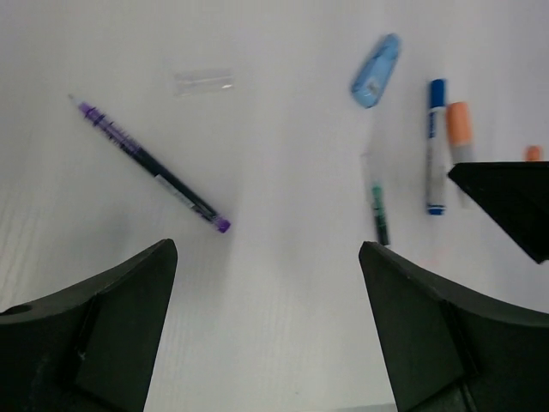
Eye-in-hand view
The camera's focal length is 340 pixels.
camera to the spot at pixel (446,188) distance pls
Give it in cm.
36.1
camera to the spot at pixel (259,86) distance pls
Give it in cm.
25.4
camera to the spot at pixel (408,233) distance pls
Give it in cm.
32.6
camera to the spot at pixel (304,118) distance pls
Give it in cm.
27.3
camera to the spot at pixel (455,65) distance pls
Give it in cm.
38.3
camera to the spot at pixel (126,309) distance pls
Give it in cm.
10.0
